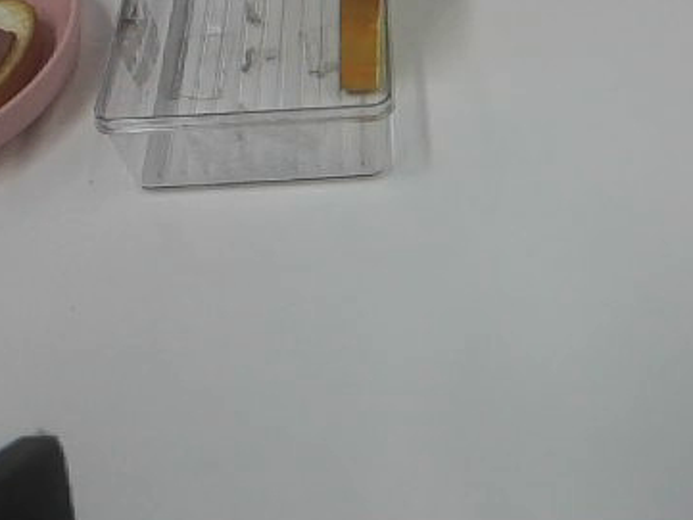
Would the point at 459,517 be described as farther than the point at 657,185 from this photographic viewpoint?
No

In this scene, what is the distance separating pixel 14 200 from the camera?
0.466 metres

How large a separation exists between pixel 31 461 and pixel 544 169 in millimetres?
369

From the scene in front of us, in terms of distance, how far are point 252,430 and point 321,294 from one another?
6.9 centimetres

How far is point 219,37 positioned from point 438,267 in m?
0.202

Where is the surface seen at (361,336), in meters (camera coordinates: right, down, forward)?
(0.006, 0.032, 0.399)

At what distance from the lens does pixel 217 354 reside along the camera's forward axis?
400 millimetres

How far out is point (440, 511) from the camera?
0.348 meters

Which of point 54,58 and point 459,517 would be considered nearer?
point 459,517

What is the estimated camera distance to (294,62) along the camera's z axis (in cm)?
51.3

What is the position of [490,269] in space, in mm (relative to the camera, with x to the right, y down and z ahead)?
(63, 4, 415)

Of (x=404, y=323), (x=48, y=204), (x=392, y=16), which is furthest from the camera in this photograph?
(x=392, y=16)

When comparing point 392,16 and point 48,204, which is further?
point 392,16

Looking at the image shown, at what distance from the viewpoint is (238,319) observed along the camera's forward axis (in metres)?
0.410

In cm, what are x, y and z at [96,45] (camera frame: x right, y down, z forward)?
(-13.6, -11.8, 53.8)

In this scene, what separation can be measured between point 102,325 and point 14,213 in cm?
8.4

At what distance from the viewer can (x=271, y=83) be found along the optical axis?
1.652ft

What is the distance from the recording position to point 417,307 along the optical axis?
1.333ft

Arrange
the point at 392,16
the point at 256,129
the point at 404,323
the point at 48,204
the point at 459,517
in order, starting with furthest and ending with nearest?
1. the point at 392,16
2. the point at 48,204
3. the point at 256,129
4. the point at 404,323
5. the point at 459,517

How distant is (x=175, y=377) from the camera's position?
0.395m

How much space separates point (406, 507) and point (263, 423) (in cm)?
6.6

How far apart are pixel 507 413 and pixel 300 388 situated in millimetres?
83

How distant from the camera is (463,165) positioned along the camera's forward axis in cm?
45.6
